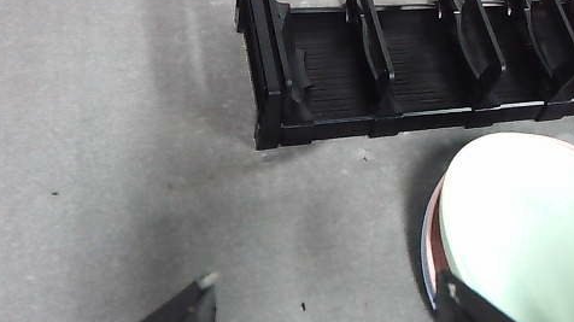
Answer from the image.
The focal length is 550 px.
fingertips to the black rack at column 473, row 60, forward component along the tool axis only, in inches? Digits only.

13

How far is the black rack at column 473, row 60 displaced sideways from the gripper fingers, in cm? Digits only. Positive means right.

+12

